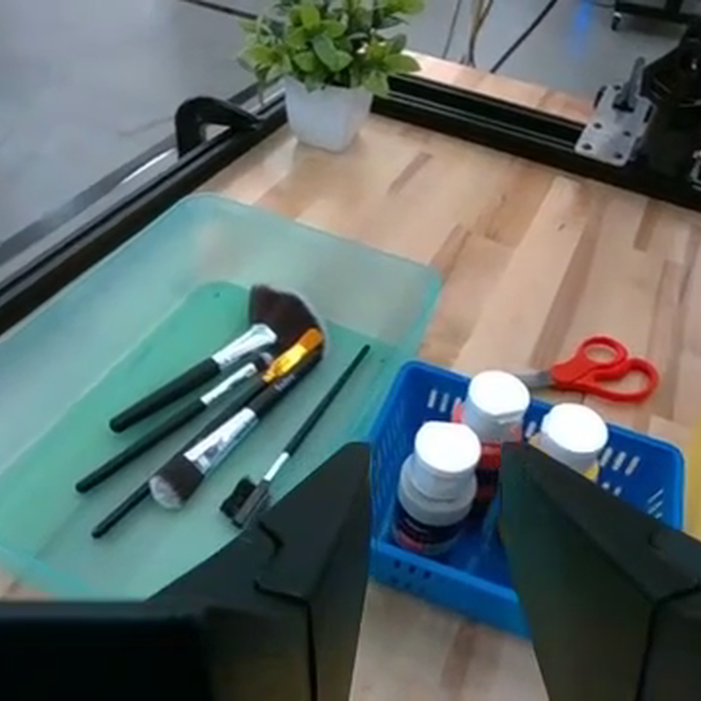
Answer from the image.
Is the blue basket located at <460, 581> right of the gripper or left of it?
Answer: right
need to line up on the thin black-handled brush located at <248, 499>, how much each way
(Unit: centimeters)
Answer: 8.2 to the left; 13.1 down
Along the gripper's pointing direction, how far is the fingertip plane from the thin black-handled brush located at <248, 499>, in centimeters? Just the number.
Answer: 19.5
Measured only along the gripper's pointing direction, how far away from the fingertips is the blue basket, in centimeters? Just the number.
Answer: 12.2
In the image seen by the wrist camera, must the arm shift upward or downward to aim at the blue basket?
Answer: down
